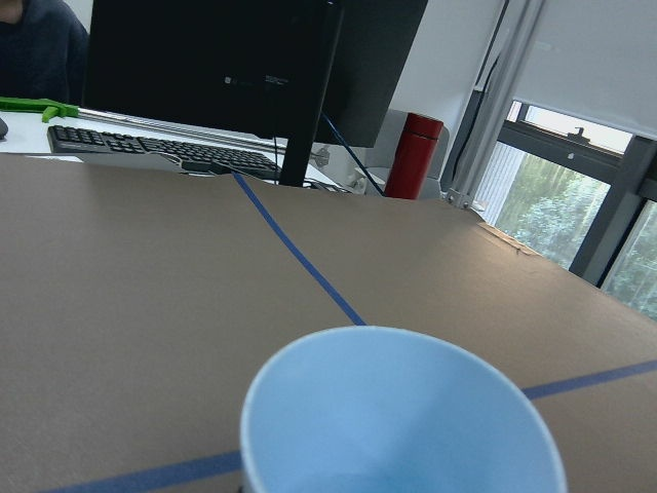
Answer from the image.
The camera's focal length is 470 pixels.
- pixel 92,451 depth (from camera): 201 millimetres
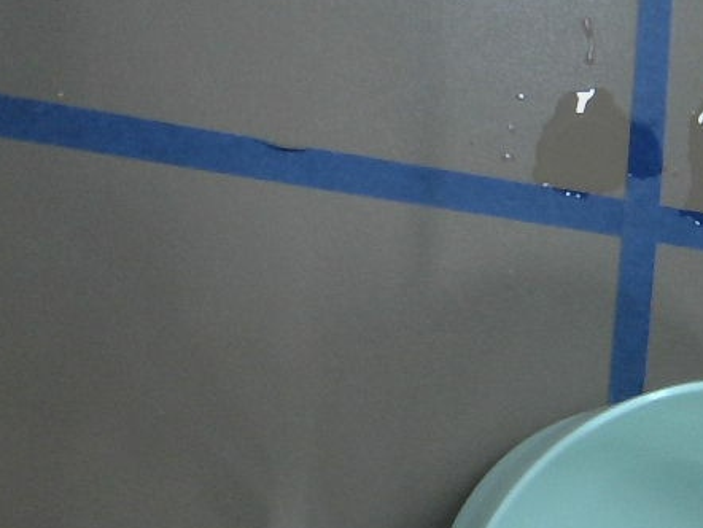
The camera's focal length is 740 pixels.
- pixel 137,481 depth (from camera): 171 millimetres
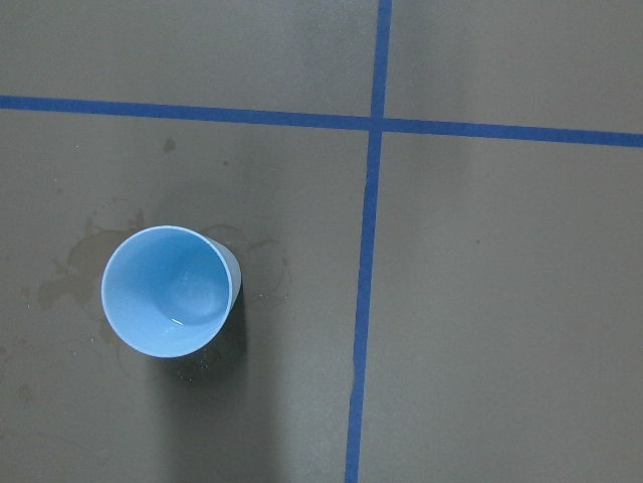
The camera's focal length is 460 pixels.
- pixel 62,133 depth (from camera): 354 millimetres
